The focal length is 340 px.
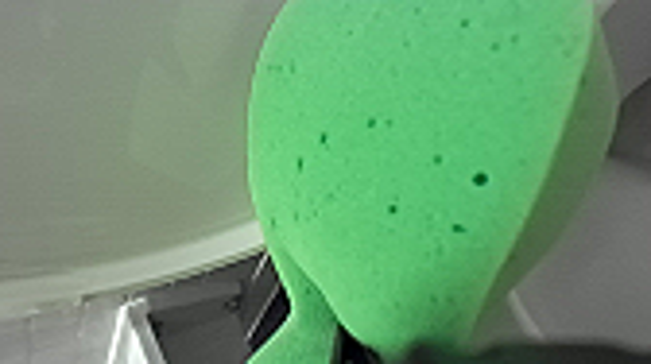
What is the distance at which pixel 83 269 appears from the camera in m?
0.183

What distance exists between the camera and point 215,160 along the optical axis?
19.4 centimetres

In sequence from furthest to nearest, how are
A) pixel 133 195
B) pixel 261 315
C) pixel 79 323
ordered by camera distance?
pixel 261 315 > pixel 79 323 > pixel 133 195

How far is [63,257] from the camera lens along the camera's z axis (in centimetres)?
17.7

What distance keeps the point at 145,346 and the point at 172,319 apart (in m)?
0.117

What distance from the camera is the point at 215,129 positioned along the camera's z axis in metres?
0.184

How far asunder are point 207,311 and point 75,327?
0.272 meters

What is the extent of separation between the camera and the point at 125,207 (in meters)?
0.181

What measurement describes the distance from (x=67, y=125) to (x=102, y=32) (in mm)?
45

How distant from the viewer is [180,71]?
16.0cm

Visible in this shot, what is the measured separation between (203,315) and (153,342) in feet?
0.597

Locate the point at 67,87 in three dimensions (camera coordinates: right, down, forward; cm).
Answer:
(-10.5, -4.2, 14.3)

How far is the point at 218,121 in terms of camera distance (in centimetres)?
18.2

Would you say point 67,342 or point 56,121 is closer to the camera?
point 56,121

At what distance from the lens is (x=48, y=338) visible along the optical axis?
61.9 centimetres

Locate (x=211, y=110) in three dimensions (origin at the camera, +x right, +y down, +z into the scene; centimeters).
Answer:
(-5.5, -3.9, 17.7)

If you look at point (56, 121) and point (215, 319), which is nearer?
point (56, 121)

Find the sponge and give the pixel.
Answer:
(428, 176)
